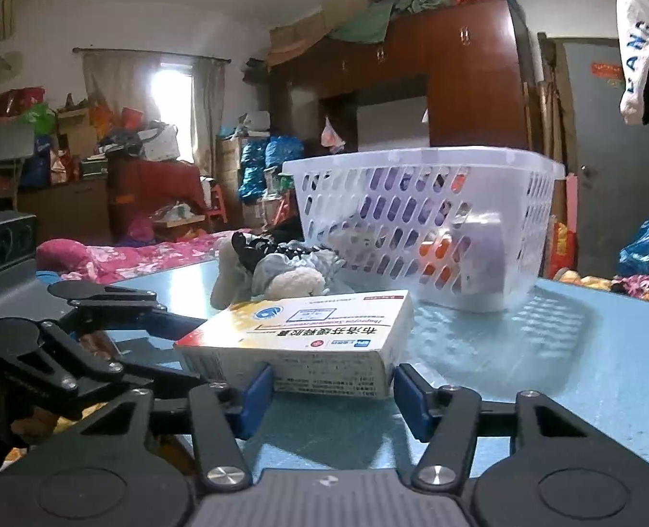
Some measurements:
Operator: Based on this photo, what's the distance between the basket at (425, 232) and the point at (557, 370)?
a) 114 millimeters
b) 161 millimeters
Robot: b
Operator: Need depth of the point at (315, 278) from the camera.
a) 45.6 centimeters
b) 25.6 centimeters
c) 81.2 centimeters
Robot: b
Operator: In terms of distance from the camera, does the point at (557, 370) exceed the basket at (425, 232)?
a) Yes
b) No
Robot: b
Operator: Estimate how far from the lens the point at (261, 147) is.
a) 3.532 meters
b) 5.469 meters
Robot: a
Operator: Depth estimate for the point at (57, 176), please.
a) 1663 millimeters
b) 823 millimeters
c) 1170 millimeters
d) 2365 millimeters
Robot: d
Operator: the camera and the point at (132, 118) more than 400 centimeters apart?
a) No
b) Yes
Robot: a
